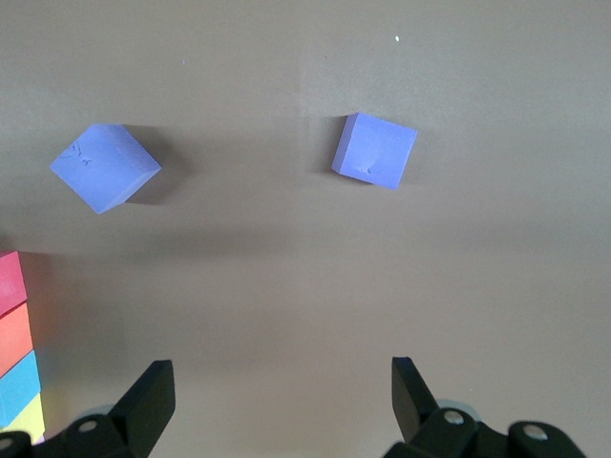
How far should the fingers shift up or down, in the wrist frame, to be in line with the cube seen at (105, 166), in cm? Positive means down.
-9.8
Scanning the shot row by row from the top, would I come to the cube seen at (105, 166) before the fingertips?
yes
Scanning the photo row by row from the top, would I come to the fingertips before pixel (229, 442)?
yes
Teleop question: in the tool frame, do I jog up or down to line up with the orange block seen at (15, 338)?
down
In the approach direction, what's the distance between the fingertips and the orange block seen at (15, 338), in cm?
24.6
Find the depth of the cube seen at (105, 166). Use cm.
33.7
